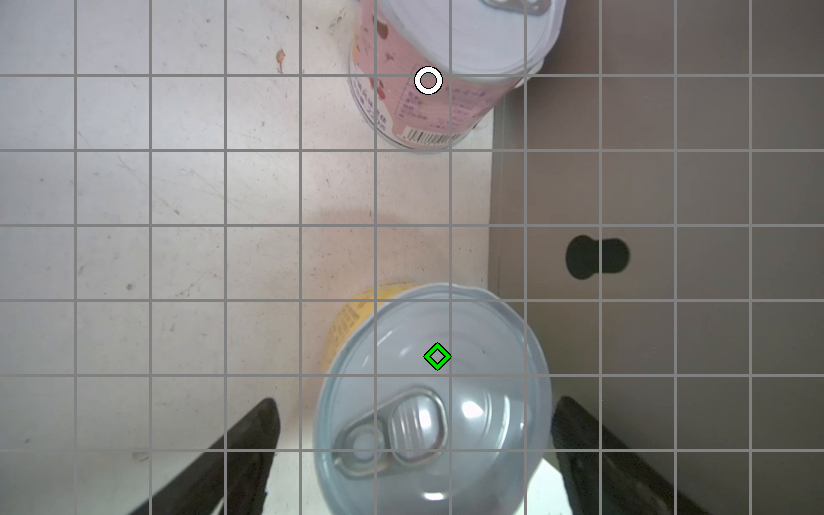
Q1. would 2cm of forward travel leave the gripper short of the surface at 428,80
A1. Yes

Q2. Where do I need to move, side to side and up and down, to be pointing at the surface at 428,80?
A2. To face the surface at 428,80 head-on, the hand should translate 0.6cm to the right and 9.3cm up.

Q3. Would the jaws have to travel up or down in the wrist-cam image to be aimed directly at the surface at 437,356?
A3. In the camera picture, the jaws need to travel toward the surface at 437,356 by going up.

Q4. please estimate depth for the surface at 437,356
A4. The surface at 437,356 is at a depth of 8.4cm.

